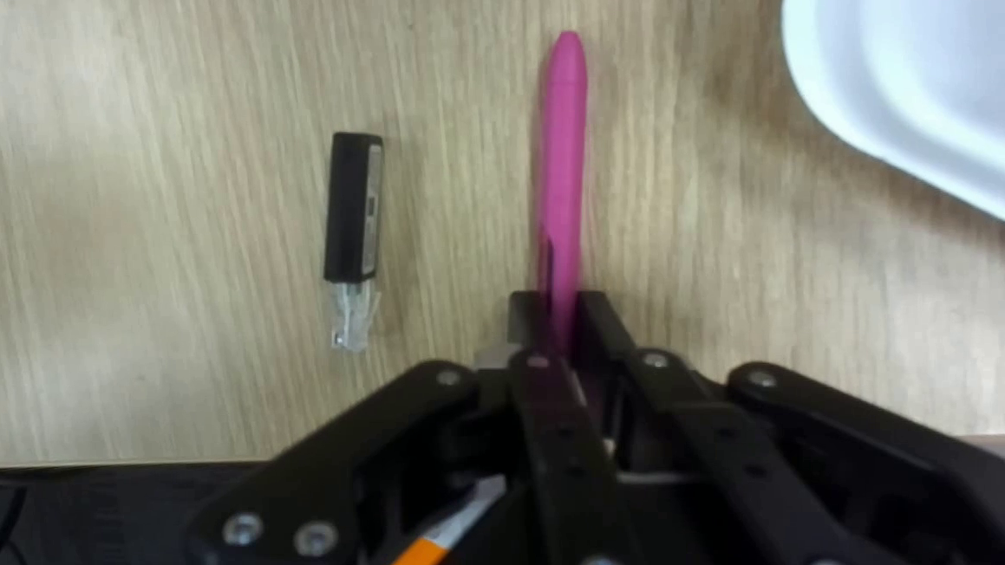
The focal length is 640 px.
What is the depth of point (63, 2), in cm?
18.3
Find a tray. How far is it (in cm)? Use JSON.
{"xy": [927, 48], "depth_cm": 12.9}
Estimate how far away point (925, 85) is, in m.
0.130
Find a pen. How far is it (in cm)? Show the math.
Location: (564, 142)
Edges: (540, 192), (582, 194)
Size in pixels = √((582 − 540)² + (194 − 192)²) = 42 px
Actual size ≈ 1.0 cm
Distance from the camera = focal length × actual size ÷ size in pixels = 640 × 1.0 ÷ 42 = 15.2 cm
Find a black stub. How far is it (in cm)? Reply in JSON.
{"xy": [349, 208], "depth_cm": 16.0}
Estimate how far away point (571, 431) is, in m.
0.098
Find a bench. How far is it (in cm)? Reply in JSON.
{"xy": [155, 317], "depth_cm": 19.3}
